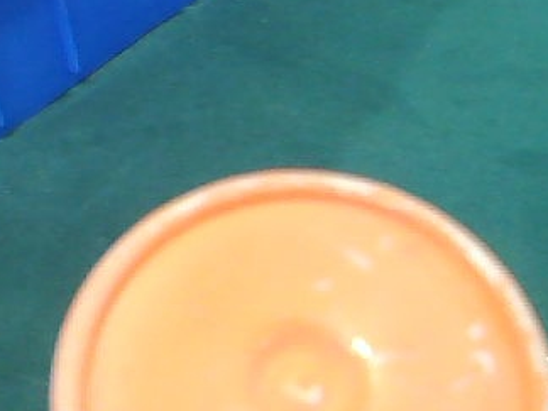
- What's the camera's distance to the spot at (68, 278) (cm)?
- In camera coordinates, the spot at (68, 278) has a depth of 54.2 cm.
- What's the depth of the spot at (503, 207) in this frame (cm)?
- In camera coordinates, the spot at (503, 207) has a depth of 56.5 cm.
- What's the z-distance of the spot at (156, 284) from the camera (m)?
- The depth of the spot at (156, 284) is 0.085 m.
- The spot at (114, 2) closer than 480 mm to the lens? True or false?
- false
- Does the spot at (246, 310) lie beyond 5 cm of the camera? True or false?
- true
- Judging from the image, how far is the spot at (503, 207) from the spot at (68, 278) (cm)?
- The spot at (503, 207) and the spot at (68, 278) sit about 29.3 cm from each other.
